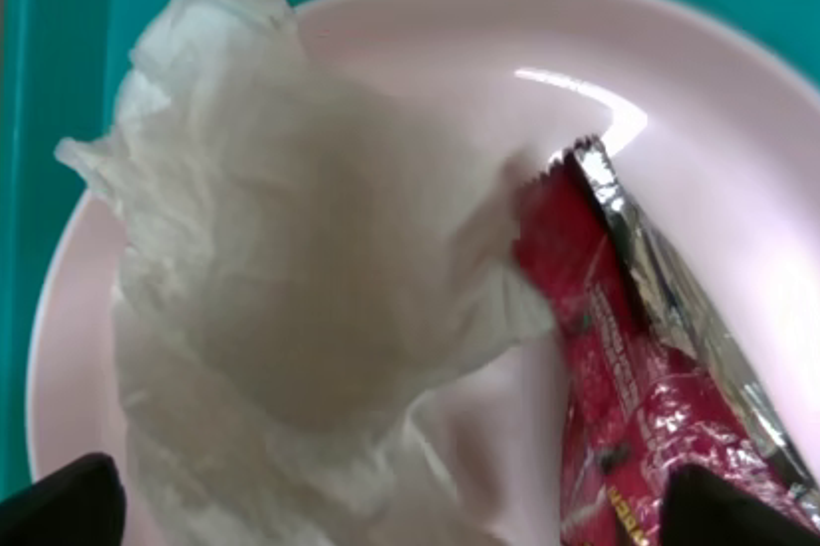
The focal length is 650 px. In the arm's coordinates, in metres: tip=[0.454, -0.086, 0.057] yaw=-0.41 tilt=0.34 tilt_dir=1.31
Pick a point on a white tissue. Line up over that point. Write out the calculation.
White tissue: pixel (324, 292)
Spot straight below the gripper: (399, 405)
Gap right in the picture ≈ -0.016 m
Gap up in the picture ≈ 0.024 m
Picture right, in the arm's axes = (cos(yaw), sin(yaw)) = (cos(-0.41), sin(-0.41)) = (0.917, -0.399)
Picture up, in the arm's axes = (-sin(yaw), cos(yaw)) = (0.399, 0.917)
Move = gap right × picture right + gap up × picture up = -0.016 × (0.917, -0.399) + 0.024 × (0.399, 0.917) = (-0.005, 0.028) m
Target = tip + move = (0.454, -0.086) + (-0.005, 0.028) = (0.449, -0.058) m
Length of the move = √((-0.005)² + 0.028²) = 0.028 m
Lined up already (within 0.02 m)? 0.028 ≥ 0.02, so no
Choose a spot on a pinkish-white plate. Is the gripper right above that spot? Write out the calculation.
Pinkish-white plate: pixel (548, 54)
Spot straight below the gripper: (399, 405)
Gap right in the picture ≈ 0.029 m
Gap up in the picture ≈ 0.071 m
Picture right, in the arm's axes = (cos(yaw), sin(yaw)) = (cos(-0.41), sin(-0.41)) = (0.917, -0.399)
Picture up, in the arm's axes = (-sin(yaw), cos(yaw)) = (0.399, 0.917)
Move = gap right × picture right + gap up × picture up = 0.029 × (0.917, -0.399) + 0.071 × (0.399, 0.917) = (0.055, 0.054) m
Target = tip + move = (0.454, -0.086) + (0.055, 0.054) = (0.509, -0.032) m
Length of the move = √(0.055² + 0.054²) = 0.077 m
Lined up (within 0.02 m)? 0.077 ≥ 0.02, so no
